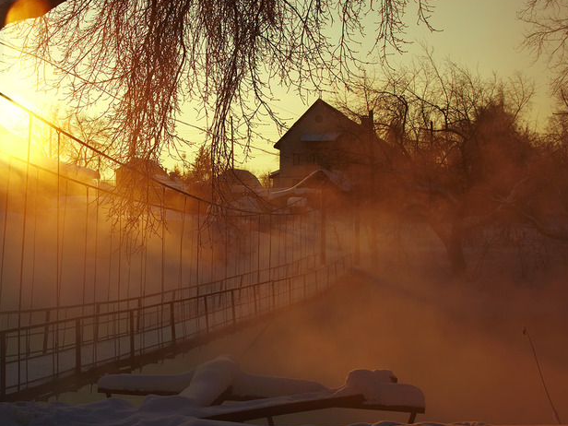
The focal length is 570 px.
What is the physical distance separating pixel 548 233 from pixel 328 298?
7.19 m

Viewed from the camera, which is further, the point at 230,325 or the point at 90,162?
the point at 230,325

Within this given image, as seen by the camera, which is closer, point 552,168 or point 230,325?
point 230,325

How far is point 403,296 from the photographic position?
2018 centimetres

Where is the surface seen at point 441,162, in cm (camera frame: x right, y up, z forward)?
(566, 183, 2100)

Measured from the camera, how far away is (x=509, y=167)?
1967 centimetres

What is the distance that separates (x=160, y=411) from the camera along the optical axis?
3796 mm

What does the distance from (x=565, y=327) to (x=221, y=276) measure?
1103cm

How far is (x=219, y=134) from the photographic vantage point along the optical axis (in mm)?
5226

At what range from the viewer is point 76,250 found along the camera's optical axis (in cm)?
2090

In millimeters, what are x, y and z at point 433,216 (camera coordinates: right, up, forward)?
(5359, -107, 20919)

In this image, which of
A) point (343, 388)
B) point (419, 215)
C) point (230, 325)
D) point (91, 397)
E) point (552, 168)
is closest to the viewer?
point (343, 388)

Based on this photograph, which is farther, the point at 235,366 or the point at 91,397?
the point at 91,397

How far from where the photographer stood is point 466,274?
21.1m

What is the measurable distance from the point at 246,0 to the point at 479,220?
55.2 feet

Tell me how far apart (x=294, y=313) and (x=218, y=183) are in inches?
416

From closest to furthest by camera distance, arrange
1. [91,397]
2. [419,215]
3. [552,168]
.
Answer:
[91,397] → [552,168] → [419,215]

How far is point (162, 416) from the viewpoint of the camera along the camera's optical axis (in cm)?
368

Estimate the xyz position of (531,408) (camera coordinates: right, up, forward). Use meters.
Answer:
(5.02, -3.97, 12.15)

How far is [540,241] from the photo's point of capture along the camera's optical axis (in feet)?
67.7

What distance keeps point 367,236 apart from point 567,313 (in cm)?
722

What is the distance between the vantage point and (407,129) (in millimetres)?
21443

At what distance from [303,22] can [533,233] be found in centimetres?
1843
